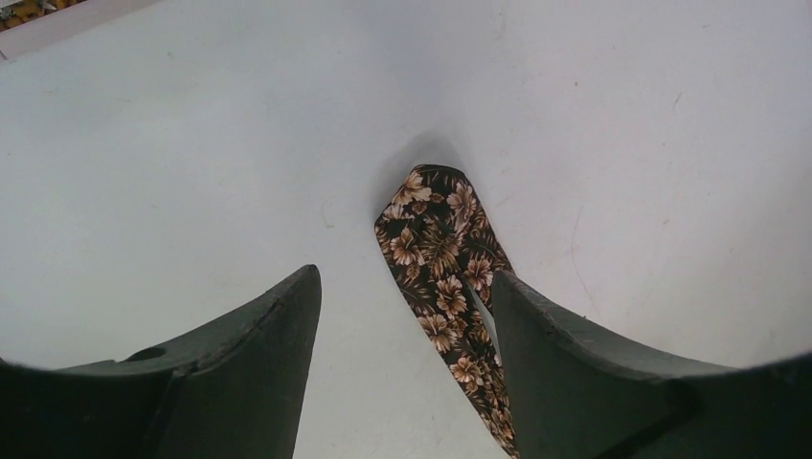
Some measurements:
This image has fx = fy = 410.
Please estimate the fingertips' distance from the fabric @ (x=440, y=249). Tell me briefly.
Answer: The fabric @ (x=440, y=249) is 105 millimeters away.
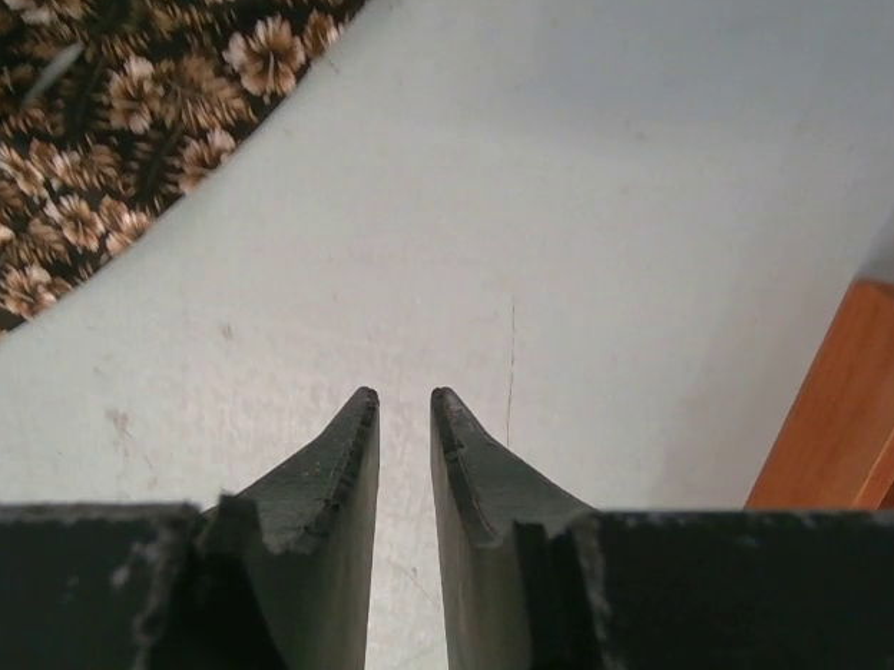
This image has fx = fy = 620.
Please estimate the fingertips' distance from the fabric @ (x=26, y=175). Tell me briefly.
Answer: The fabric @ (x=26, y=175) is 171 millimeters away.
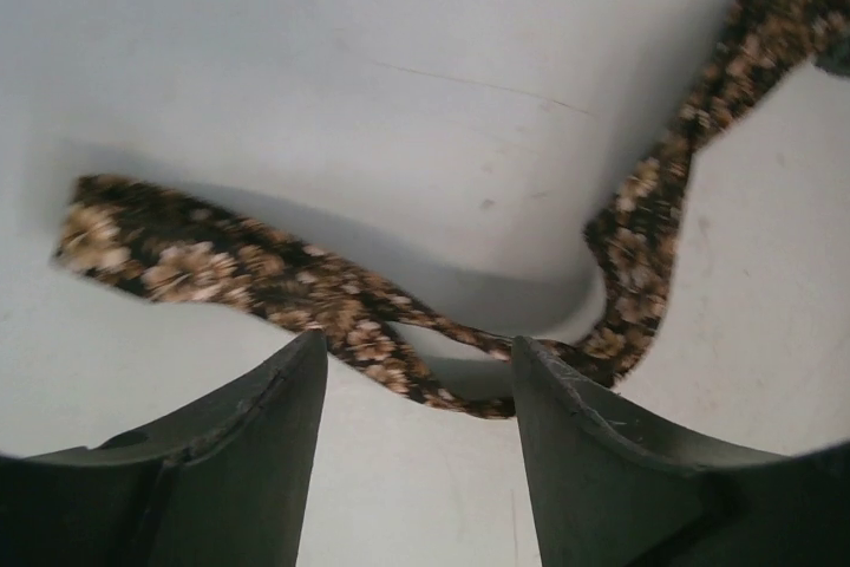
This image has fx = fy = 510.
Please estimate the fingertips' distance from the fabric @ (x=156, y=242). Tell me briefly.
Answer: The fabric @ (x=156, y=242) is 124 millimeters away.
